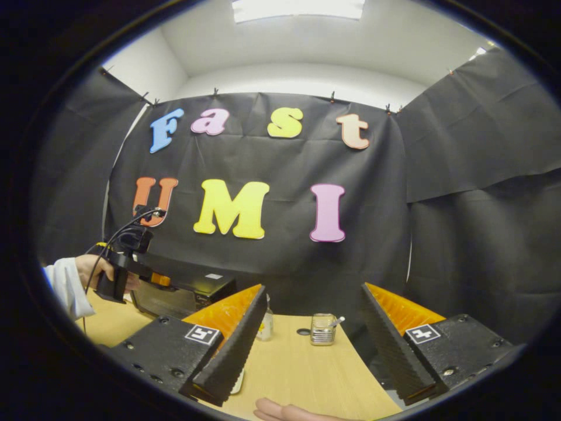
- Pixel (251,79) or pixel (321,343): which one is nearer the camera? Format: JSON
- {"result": "pixel (321,343)"}
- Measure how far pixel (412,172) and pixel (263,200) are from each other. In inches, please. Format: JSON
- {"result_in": 31.9}
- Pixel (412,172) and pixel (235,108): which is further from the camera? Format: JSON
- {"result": "pixel (235,108)"}
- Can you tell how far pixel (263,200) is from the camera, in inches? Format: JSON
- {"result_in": 35.4}
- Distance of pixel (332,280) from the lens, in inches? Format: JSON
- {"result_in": 31.1}
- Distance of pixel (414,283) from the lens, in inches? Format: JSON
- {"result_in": 25.7}
